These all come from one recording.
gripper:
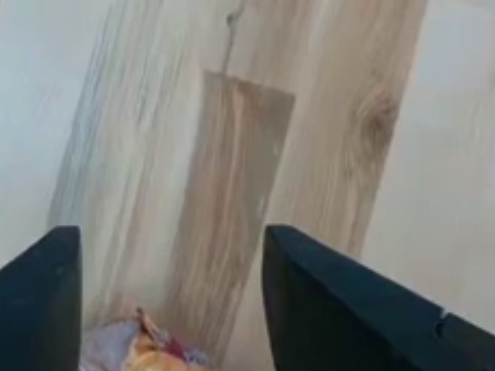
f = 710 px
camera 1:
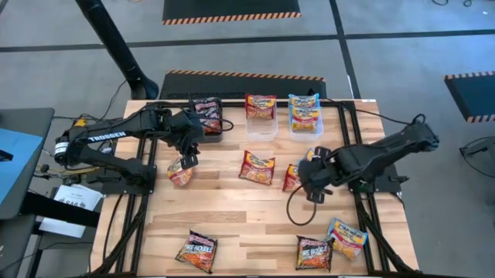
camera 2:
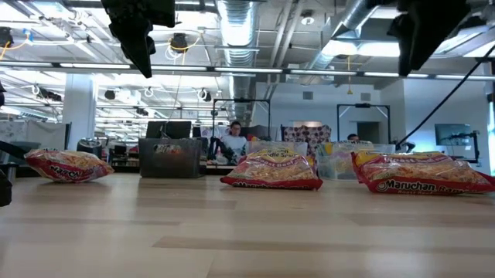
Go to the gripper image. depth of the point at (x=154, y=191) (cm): 29.3
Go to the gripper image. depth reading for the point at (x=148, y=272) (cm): 29.3
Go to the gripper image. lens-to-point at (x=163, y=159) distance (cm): 29.3
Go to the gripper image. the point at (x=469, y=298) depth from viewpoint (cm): 32.2
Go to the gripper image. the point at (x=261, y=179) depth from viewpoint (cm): 30.2
